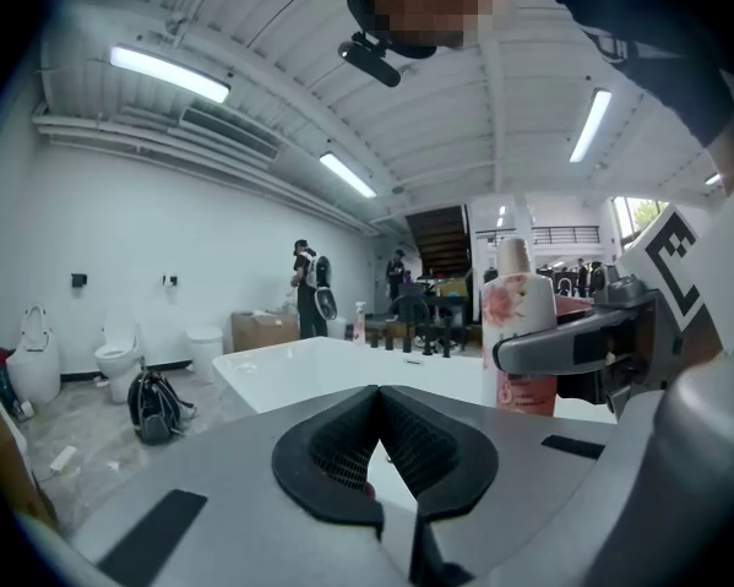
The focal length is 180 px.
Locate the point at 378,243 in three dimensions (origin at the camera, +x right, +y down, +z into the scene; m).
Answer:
(0.324, -1.497, 5.386)

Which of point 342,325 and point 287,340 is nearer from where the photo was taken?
point 287,340

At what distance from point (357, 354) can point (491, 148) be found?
3.162 meters

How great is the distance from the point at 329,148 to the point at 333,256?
2.196m

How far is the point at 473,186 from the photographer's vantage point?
281.4cm

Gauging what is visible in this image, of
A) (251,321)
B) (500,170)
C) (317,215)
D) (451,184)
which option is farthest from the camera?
(317,215)

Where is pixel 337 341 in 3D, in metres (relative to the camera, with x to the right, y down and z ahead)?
(-0.190, 0.308, 1.163)

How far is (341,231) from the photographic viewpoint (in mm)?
4230

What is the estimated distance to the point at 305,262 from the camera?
86.88 inches

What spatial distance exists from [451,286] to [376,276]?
2.680m

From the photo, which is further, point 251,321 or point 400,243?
point 400,243

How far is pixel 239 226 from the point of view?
232.1cm

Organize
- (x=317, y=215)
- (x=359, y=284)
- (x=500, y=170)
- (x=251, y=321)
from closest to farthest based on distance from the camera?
(x=251, y=321) < (x=500, y=170) < (x=317, y=215) < (x=359, y=284)

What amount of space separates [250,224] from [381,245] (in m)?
3.648

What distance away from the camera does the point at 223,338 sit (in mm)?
2115

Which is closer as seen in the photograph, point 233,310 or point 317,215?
point 233,310

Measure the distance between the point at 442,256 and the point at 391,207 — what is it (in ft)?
5.900

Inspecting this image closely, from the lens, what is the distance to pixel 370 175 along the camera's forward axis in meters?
2.851

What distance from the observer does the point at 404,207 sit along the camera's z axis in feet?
12.186

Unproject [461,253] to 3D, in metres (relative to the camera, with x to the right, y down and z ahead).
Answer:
(2.339, -1.016, 4.244)

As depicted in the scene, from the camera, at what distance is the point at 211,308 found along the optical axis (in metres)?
2.007

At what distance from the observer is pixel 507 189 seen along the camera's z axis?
97.84 inches

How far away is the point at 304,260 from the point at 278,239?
1102 millimetres
